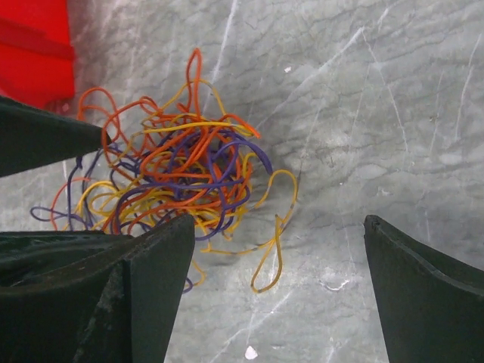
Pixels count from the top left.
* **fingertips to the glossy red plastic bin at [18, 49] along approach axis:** 13 centimeters
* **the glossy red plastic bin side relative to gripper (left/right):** Left
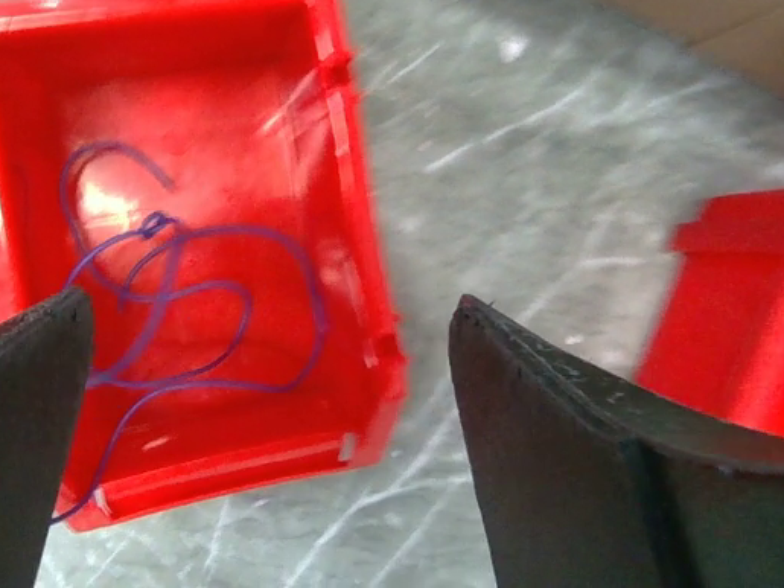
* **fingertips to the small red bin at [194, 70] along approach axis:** 13 centimeters
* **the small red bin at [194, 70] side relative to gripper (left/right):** Left
